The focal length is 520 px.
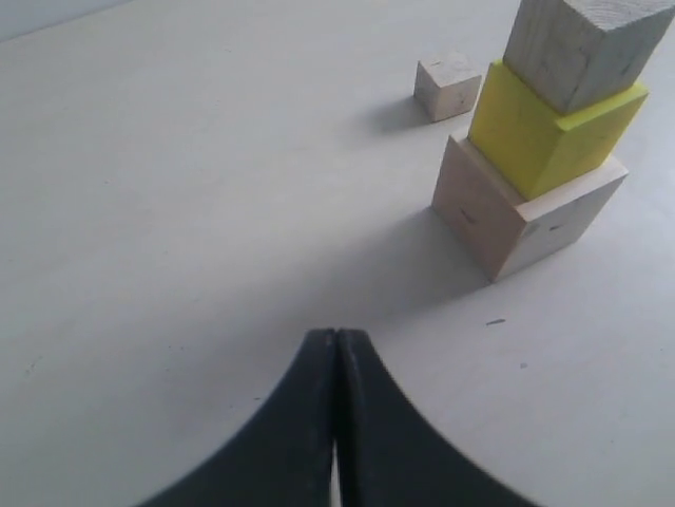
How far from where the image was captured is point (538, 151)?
0.929 feet

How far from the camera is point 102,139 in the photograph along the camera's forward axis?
1.469 ft

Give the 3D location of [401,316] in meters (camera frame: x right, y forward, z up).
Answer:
(0.045, 0.358, -0.060)

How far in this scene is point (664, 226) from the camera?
39.7 centimetres

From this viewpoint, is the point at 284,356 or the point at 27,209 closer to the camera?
the point at 284,356

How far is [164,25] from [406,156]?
29.1cm

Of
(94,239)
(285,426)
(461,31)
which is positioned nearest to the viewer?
(285,426)

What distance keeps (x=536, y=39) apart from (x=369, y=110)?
0.22m

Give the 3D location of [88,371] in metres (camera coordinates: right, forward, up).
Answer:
(-0.160, 0.339, -0.091)

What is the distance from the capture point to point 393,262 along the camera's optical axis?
38.1 centimetres

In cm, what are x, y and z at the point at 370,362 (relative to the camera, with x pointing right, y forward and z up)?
(0.7, 9.9, -2.5)

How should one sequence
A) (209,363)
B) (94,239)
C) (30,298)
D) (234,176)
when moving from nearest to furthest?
(209,363) → (30,298) → (94,239) → (234,176)

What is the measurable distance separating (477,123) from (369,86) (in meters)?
0.18

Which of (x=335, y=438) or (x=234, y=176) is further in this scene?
(x=234, y=176)

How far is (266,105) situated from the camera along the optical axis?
18.52 inches

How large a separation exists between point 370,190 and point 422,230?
0.05 meters

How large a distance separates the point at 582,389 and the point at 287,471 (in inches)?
12.60

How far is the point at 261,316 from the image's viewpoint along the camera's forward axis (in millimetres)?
359

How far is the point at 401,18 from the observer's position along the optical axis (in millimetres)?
536

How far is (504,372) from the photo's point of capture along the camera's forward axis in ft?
1.11

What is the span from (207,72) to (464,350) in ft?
1.12

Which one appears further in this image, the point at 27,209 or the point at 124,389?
the point at 27,209

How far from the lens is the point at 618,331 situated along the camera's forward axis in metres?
0.35
